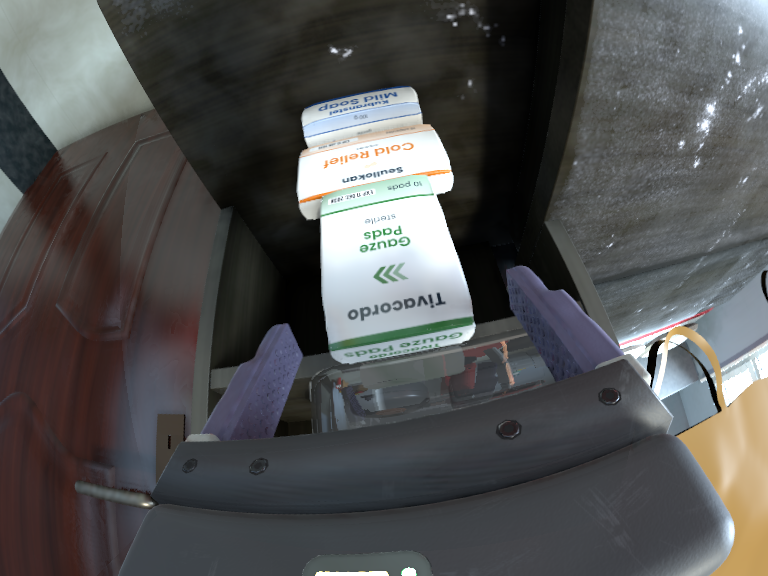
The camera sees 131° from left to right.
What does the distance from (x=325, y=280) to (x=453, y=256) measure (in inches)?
2.59

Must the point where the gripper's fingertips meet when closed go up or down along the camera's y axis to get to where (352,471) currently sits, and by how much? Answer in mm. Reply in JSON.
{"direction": "down", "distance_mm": 21}

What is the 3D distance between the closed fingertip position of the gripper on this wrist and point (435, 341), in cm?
2.3

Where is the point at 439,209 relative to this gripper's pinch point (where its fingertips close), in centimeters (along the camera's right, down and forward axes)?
(2.5, -5.7, 3.2)

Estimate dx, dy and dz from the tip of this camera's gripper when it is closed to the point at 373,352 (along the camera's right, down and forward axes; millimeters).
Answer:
(-12, 18, 8)

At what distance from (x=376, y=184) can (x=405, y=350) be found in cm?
10.3

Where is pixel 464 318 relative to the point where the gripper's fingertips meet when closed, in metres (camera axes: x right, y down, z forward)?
(0.030, 0.001, -0.003)

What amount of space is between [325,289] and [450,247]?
0.067m

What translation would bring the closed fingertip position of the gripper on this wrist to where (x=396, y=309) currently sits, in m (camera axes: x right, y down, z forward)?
(-0.001, -0.003, 0.003)

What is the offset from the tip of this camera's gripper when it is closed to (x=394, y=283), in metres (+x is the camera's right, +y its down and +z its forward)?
(-0.001, -0.015, 0.010)

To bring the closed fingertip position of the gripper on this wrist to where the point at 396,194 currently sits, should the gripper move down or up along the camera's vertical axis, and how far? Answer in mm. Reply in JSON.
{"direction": "up", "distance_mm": 68}

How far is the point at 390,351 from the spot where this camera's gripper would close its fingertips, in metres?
0.021

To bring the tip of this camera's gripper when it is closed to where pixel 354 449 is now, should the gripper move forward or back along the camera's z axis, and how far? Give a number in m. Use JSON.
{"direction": "back", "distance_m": 0.092}

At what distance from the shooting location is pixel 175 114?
0.217 meters

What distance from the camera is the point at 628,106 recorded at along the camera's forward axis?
0.510 feet

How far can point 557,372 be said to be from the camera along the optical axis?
0.095 meters

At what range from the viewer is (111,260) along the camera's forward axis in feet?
1.374

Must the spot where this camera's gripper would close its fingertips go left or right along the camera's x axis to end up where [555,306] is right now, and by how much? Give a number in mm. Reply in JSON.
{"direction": "right", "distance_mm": 51}

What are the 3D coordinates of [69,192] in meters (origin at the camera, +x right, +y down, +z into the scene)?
(-0.760, -0.231, 0.536)

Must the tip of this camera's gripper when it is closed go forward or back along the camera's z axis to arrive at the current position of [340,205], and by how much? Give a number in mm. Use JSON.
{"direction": "forward", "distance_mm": 44}
